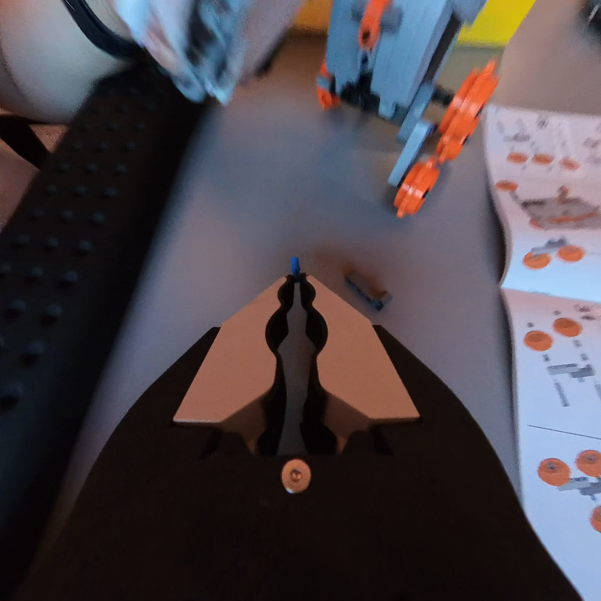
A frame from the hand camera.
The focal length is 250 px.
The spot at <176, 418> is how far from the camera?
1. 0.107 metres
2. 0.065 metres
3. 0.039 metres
2

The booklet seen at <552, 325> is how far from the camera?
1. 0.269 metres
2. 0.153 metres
2

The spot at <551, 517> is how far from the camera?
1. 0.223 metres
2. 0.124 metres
2

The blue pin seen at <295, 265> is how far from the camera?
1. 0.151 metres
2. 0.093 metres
1

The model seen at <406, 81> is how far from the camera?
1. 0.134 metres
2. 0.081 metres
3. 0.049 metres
1

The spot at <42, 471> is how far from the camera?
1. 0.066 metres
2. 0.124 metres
2

